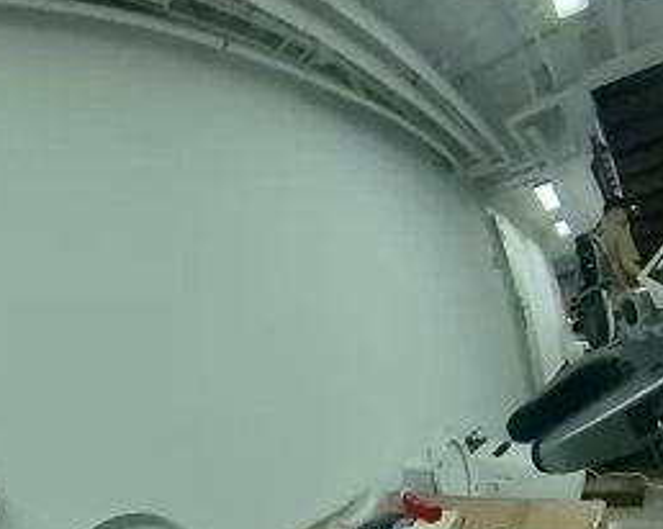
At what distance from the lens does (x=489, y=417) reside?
2757mm

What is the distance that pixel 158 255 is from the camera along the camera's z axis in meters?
1.043

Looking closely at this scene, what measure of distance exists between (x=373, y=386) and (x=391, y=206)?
45.13 inches

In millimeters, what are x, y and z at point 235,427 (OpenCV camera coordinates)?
(-253, 451, 1017)

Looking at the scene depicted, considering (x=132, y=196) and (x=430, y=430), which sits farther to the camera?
(x=430, y=430)

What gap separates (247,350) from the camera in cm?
116.1

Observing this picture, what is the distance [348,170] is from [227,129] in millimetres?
784

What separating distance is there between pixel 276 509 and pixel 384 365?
0.870 metres

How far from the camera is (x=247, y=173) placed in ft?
4.935

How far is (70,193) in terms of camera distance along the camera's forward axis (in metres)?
0.911

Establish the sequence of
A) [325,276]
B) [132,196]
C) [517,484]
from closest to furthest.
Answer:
[132,196] → [325,276] → [517,484]

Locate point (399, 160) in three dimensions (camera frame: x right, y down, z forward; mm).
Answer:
(459, -691, 2873)

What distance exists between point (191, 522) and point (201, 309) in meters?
0.605

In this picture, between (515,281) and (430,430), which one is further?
(515,281)

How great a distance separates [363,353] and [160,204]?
986 millimetres

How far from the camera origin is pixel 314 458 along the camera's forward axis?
1.226 meters

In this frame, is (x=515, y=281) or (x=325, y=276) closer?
(x=325, y=276)

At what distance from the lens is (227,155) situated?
1462 millimetres

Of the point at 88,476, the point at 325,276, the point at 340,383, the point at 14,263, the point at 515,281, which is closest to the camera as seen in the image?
the point at 88,476

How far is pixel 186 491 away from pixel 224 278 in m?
0.654

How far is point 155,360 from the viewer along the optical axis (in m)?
0.903

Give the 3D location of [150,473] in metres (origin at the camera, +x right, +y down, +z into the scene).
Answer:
(-0.412, 0.488, 0.763)

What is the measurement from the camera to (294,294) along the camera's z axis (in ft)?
4.699
